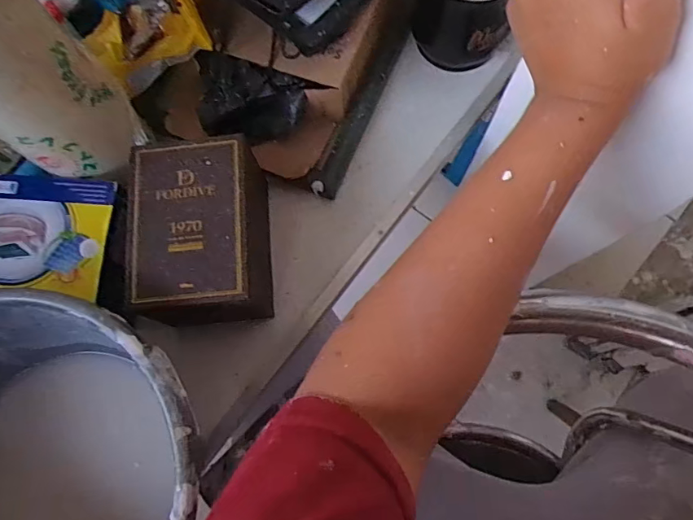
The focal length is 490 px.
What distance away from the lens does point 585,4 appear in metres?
0.246

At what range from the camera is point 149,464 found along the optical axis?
0.436 meters

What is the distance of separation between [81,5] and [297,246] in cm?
28.0

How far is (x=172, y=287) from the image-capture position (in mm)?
326

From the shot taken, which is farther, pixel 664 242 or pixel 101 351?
pixel 664 242

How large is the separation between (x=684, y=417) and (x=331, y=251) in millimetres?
398

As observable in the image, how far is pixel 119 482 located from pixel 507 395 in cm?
75.3

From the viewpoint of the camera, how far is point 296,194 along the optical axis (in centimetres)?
41.1

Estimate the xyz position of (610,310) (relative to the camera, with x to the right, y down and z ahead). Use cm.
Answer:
(17.4, 3.3, 32.5)

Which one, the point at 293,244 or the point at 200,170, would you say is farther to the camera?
the point at 293,244

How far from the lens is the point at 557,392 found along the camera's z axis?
3.112ft

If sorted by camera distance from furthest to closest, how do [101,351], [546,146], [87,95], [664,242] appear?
[664,242], [101,351], [87,95], [546,146]

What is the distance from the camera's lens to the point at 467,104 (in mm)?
436

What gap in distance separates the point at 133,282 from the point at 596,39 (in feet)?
1.008

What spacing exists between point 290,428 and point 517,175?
178 millimetres

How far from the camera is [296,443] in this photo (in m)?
0.225

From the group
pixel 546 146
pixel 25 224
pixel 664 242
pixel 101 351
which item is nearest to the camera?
pixel 546 146

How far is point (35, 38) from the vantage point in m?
0.277

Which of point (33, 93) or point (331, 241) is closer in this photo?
point (33, 93)

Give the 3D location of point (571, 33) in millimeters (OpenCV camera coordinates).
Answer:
(118, -119, 259)

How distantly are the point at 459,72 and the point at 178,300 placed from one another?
1.019 feet

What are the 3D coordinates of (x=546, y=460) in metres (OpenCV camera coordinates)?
(0.208, 0.208, 0.511)

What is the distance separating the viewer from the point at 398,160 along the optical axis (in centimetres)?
42.5
